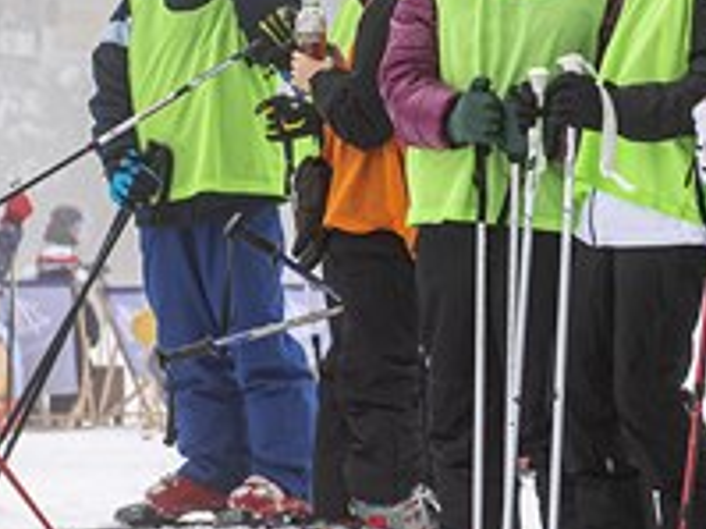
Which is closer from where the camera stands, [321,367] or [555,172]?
[555,172]

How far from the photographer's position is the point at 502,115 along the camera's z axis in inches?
202

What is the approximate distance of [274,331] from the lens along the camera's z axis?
737 centimetres

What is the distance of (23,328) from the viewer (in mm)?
17338

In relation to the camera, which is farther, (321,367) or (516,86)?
(321,367)

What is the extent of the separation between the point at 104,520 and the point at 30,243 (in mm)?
40856

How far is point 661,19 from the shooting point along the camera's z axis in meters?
5.04

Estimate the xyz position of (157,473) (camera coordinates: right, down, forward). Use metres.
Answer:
(-0.94, 1.01, 10.53)

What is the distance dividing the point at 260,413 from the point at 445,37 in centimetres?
254

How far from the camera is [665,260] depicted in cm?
503

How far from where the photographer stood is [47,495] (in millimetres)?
9387

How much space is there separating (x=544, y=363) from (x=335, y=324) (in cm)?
132

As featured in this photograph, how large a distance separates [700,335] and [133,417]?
44.0 feet

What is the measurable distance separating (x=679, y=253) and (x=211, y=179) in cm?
283

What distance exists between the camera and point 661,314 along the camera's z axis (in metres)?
5.01

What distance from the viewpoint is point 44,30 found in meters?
45.5

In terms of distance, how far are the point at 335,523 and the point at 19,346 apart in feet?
35.3

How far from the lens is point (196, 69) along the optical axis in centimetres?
755

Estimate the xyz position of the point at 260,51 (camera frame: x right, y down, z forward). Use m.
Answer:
(-0.30, -0.70, 7.08)

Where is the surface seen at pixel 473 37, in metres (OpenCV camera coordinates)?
(0.30, -0.57, 5.37)
